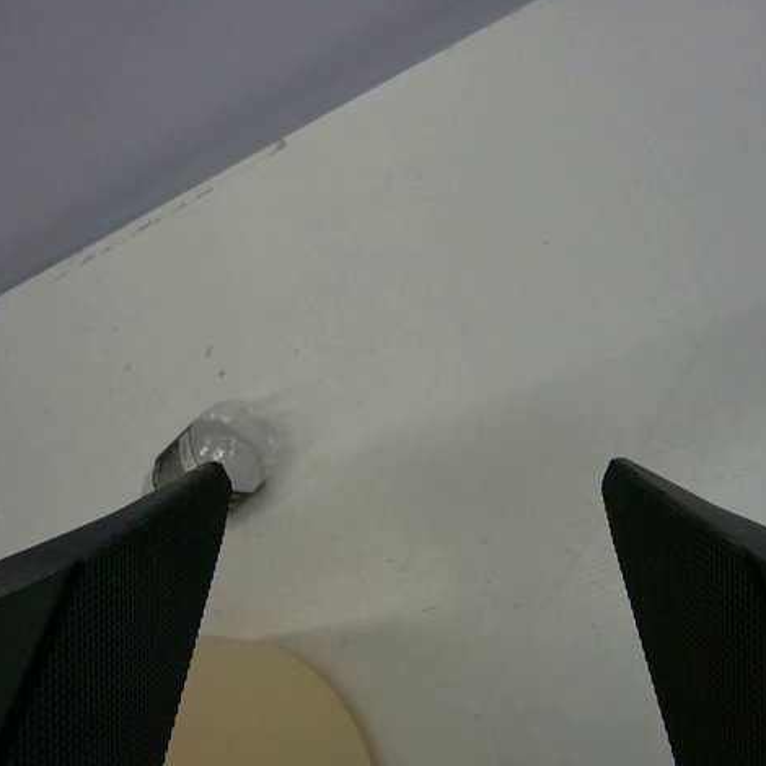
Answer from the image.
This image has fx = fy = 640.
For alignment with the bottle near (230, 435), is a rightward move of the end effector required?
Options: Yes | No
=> No
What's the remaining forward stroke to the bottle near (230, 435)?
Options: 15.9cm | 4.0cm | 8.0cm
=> 15.9cm
